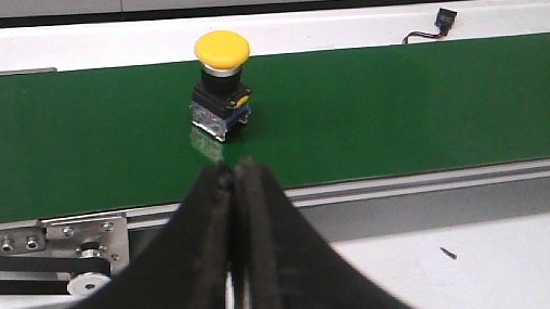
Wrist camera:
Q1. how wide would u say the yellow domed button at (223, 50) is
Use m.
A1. around 0.04 m

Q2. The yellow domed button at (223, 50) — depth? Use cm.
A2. around 35 cm

